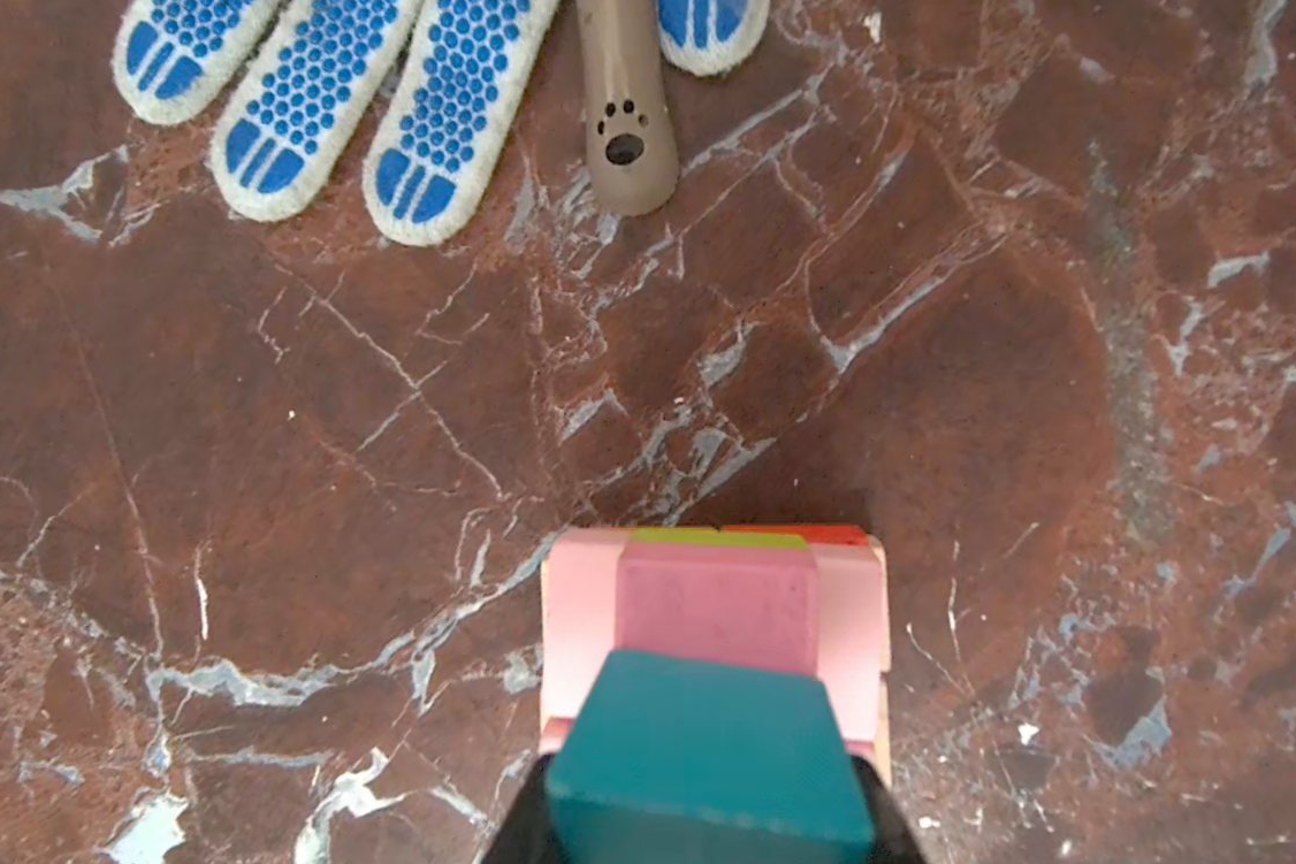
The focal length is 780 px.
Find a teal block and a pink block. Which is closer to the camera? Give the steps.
Teal block: at (709, 808), depth: about 7.7 cm
Pink block: at (724, 606), depth: about 11.2 cm
Compare the depths: 7.7 < 11.2
Answer: teal block
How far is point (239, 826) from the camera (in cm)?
18.7
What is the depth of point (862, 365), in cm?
18.4
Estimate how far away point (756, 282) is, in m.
0.186
